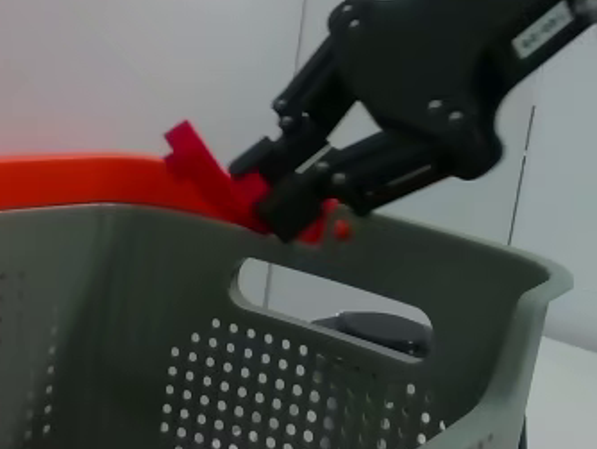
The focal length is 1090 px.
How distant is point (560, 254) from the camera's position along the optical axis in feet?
3.26

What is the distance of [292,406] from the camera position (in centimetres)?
52.7

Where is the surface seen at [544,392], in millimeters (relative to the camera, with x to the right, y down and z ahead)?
(192, 132, 839)

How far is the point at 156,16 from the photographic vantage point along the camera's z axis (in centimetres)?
57.0

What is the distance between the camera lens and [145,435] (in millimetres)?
560

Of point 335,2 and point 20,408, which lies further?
point 335,2

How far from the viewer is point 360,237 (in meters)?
0.50

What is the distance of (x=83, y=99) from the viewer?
0.55 meters

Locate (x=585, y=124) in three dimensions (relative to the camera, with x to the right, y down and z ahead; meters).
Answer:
(0.259, -0.091, 0.966)

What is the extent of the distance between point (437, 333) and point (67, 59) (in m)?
0.22

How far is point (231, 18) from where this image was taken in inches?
24.30

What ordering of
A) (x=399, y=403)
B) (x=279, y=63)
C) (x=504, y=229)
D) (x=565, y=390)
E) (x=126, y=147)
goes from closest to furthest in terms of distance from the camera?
1. (x=399, y=403)
2. (x=126, y=147)
3. (x=279, y=63)
4. (x=565, y=390)
5. (x=504, y=229)

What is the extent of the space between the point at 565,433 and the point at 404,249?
1.113 feet

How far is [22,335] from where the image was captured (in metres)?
0.52

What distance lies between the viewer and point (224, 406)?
1.786ft

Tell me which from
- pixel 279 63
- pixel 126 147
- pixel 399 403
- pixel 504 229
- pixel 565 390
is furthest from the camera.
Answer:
pixel 504 229

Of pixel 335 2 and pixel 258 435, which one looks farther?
pixel 335 2

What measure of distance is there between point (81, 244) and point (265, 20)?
0.19 m

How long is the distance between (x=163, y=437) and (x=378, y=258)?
152 mm

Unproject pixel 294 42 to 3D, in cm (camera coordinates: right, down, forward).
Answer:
(-0.3, -11.2, 67.1)

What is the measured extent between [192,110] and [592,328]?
52.0cm

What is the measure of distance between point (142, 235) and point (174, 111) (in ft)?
0.28

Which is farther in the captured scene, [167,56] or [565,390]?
[565,390]
